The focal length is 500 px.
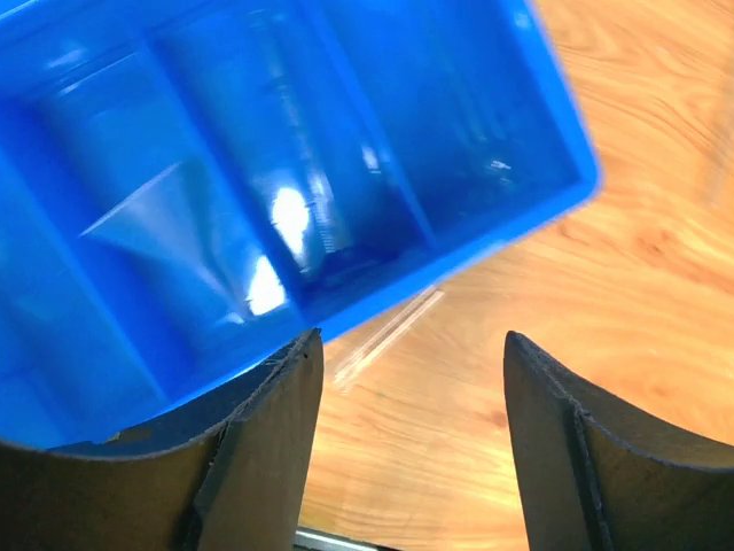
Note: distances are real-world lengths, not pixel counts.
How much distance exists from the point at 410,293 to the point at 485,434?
16.1 centimetres

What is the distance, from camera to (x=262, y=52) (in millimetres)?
306

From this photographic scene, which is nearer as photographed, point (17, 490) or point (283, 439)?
point (17, 490)

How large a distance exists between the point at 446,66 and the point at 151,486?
31.4 cm

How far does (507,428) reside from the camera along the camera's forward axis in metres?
0.35

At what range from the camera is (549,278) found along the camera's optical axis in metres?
0.34

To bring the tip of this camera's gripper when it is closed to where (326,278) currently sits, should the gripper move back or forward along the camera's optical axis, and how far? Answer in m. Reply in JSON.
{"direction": "forward", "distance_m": 0.175}

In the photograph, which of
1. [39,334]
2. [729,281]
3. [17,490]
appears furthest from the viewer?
[729,281]

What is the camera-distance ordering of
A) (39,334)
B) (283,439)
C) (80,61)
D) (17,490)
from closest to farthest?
(17,490)
(283,439)
(80,61)
(39,334)

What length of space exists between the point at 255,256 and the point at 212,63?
0.382 ft

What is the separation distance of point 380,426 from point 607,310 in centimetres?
18.2

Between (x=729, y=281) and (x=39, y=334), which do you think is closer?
(x=39, y=334)

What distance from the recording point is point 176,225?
0.935 ft

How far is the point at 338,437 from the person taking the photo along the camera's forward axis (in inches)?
13.52

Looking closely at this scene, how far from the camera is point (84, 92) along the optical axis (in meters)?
0.30

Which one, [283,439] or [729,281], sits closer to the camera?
[283,439]

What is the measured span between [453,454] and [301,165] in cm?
22.4

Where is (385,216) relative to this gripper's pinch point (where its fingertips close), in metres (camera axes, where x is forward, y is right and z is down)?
(0.173, -0.001, -0.057)

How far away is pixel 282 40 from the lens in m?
0.30

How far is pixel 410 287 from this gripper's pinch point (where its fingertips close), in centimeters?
9.8

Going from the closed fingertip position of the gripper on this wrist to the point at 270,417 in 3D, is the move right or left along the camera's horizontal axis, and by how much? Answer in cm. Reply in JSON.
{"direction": "left", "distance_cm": 3.2}

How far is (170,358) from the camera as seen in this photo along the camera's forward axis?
300mm

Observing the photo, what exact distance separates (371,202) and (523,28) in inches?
5.31

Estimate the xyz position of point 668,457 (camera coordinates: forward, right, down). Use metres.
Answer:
(0.059, 0.038, 0.023)

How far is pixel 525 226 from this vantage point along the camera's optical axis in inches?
9.66

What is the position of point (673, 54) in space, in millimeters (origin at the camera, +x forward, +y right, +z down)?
(321, 211, -153)

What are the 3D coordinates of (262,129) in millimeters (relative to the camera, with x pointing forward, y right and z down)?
(312, -63, -89)
